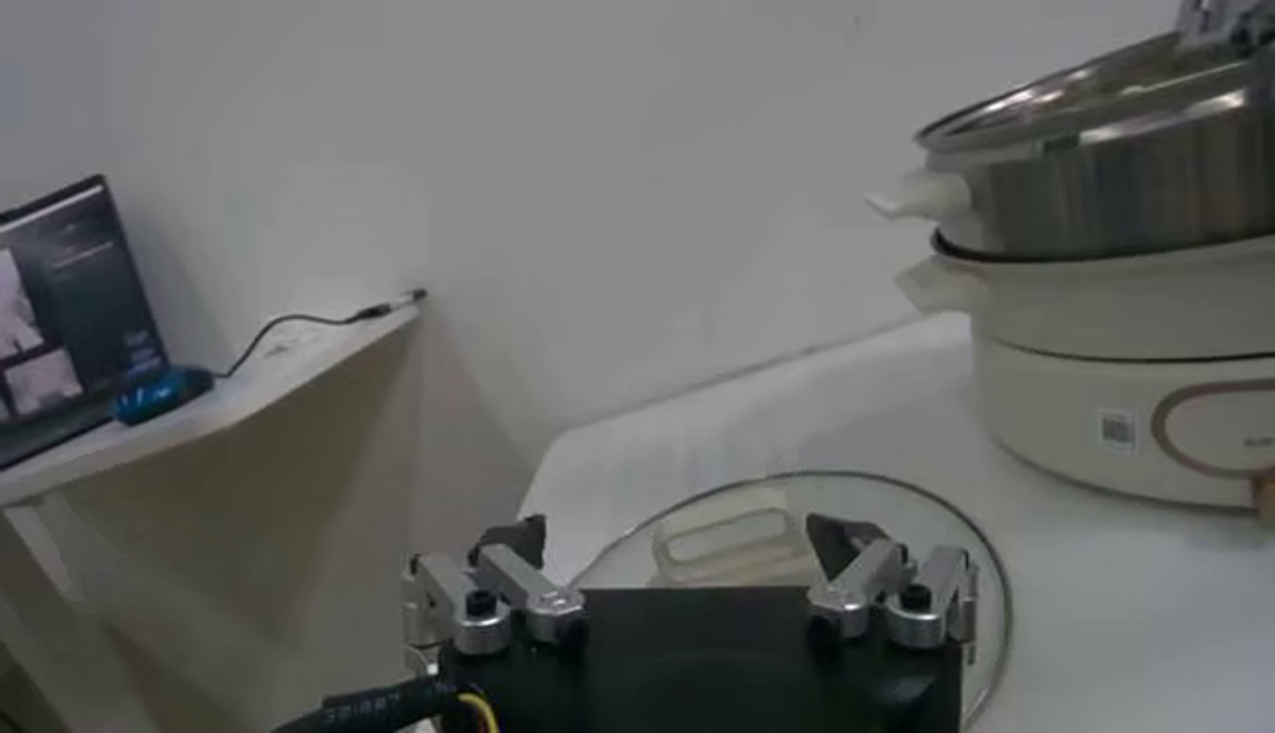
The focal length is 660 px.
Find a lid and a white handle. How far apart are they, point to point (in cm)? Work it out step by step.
Lid: pixel (732, 524), depth ≈ 39.0 cm
White handle: pixel (931, 194), depth ≈ 37.8 cm
Offset across the image ≈ 22.5 cm
Depth offset = 39.0 - 37.8 = 1.2 cm
Distance = √(offset across the image² + depth offset²) = √(22.5² + 1.2²) = 22.5 cm
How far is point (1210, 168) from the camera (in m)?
0.270
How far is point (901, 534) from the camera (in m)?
0.407
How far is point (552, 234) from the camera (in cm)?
73.4
